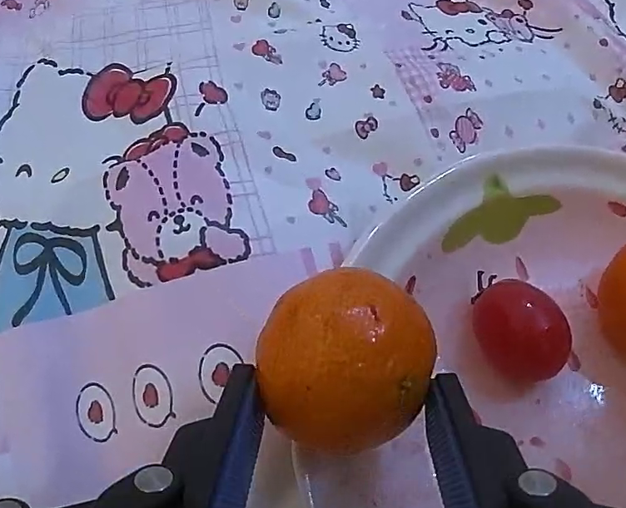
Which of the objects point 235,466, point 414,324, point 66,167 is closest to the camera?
point 235,466

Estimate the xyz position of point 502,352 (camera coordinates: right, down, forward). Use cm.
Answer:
(5.9, 3.1, 15.1)

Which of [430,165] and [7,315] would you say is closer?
[7,315]

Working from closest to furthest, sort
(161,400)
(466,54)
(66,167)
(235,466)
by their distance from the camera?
(235,466) → (161,400) → (66,167) → (466,54)

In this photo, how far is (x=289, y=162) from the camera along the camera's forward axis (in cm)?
18.1

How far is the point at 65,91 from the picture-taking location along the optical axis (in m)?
0.20

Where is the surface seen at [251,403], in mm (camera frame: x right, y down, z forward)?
(-13, 31, 104)

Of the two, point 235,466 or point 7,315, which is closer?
point 235,466

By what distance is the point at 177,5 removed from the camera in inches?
8.97

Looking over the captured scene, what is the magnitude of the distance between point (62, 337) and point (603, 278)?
18.0 cm

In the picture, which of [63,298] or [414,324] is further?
[63,298]

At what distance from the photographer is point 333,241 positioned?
16.7 cm

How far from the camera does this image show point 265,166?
0.588ft

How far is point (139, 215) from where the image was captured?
6.54 inches

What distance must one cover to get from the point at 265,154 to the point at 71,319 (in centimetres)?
8.9

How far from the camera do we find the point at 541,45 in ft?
0.71

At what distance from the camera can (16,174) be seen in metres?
0.18

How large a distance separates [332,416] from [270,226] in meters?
0.08

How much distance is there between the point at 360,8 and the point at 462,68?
63mm

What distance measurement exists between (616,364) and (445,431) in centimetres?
10.5

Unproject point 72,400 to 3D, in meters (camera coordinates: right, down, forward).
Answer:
(-0.076, 0.045, 0.144)

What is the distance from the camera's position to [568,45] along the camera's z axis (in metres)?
0.21
